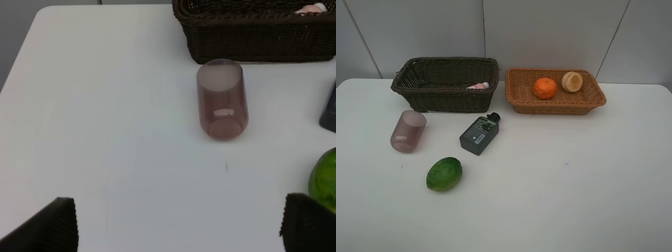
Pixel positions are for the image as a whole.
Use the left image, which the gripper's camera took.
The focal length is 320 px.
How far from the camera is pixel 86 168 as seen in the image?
1.322ft

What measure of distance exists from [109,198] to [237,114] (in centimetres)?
18.3

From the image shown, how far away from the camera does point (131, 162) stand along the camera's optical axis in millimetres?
406

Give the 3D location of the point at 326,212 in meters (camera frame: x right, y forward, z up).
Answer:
(0.049, 0.102, -0.027)

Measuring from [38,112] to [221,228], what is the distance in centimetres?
30.1

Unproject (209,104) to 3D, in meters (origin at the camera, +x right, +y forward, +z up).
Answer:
(0.048, 0.400, 0.029)

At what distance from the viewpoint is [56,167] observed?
40.4 cm

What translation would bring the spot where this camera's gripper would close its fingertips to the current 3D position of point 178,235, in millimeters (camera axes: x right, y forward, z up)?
(5, 224, -87)

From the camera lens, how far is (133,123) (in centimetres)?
44.7

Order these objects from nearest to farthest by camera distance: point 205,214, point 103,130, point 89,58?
1. point 205,214
2. point 103,130
3. point 89,58

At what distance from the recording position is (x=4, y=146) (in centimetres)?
42.6

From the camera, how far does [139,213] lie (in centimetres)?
36.4

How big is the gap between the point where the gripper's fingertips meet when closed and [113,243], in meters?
0.249

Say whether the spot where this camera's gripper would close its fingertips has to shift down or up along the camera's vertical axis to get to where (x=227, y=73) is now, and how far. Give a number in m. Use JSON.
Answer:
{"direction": "up", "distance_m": 0.102}

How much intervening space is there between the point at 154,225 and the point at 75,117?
19.7cm

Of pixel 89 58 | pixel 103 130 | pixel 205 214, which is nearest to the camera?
pixel 205 214

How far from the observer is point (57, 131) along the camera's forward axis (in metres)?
0.440

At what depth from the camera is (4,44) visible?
2.506 ft

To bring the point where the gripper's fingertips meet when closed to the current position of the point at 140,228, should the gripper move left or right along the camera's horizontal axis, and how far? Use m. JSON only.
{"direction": "left", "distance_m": 0.036}

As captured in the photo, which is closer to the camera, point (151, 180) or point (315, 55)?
point (151, 180)

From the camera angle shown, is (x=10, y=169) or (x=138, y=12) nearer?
(x=10, y=169)

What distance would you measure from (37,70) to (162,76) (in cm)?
20.3

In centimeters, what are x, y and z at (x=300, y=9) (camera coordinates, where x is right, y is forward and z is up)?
(21.4, 52.8, 19.4)

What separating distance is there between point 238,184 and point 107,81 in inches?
10.10

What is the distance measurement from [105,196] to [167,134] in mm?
116

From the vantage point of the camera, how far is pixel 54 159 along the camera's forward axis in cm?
41.2
